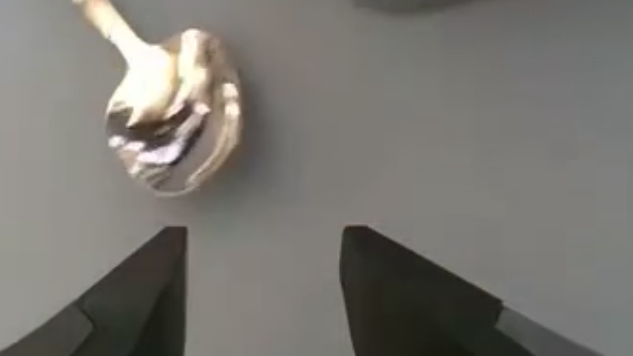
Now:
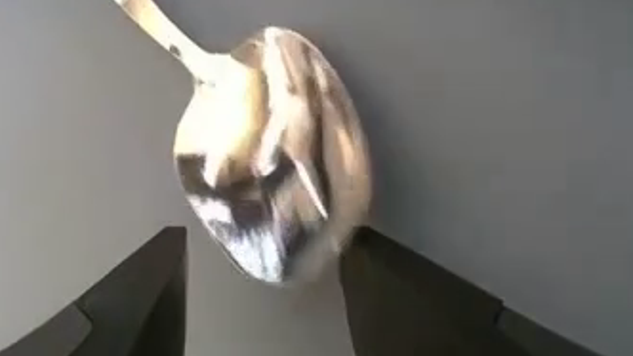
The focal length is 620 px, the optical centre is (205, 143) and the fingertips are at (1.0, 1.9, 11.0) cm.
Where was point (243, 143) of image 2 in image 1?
[160, 100]
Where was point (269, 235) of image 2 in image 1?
[165, 151]
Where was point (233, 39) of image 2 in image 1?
[164, 34]
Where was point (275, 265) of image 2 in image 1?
[165, 174]
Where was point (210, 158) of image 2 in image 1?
[135, 110]
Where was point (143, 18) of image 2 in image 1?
[94, 15]
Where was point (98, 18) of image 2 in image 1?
[52, 18]
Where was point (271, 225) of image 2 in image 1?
[169, 146]
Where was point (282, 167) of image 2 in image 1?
[185, 111]
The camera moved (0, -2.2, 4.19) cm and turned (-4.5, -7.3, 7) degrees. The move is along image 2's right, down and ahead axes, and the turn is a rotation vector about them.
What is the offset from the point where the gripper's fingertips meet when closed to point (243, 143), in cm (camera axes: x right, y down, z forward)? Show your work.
In image 1: (160, 100)
Lens distortion: small
Corrected for the turn = (160, 100) rotated by (4.5, 7.3, -7) degrees = (231, 52)
Disparity in y = 52 - 143 = -91 px
Pixels from centre = 52 - 143 = -91 px
Depth = (focal length × move down - pixels from centre × move ahead) / disparity = (620 × (-2.2) - (-91) × 4.19) / (-91) = (-1364 - (-381.29)) / (-91) = -982.71 / (-91) = 10.8 cm
Right of the camera = (x - centre x) × depth / focal length = (243 - 205) × 10.8 / 620 = 0.7 cm
Down from the camera = (y - centre y) × depth / focal length = (143 - 143) × 10.8 / 620 = 0.0 cm
From the fingertips = (right, down, depth) - fingertips = (0.7, 0.0, 10.8) - (1.0, 1.9, 11.0) = (-0.3, -1.9, -0.2) cm
Is that point where the fingertips would close? no
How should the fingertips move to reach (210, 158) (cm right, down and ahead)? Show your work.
In image 1: (135, 110)
Lens distortion: small
Corrected for the turn = (135, 110) rotated by (4.5, 7.3, -7) degrees = (207, 65)
Disparity in y = 65 - 158 = -93 px
Pixels from centre = 65 - 143 = -78 px
Depth = (focal length × move down - pixels from centre × move ahead) / disparity = (620 × (-2.2) - (-78) × 4.19) / (-93) = (-1364 - (-326.82)) / (-93) = -1037.18 / (-93) = 11.2 cm
Right of the camera = (x - centre x) × depth / focal length = (210 - 205) × 11.2 / 620 = 0.1 cm
Down from the camera = (y - centre y) × depth / focal length = (158 - 143) × 11.2 / 620 = 0.3 cm
From the fingertips = (right, down, depth) - fingertips = (0.1, 0.3, 11.2) - (1.0, 1.9, 11.0) = (-0.9, -1.6, 0.2) cm
Is that point where the fingertips would close? maybe
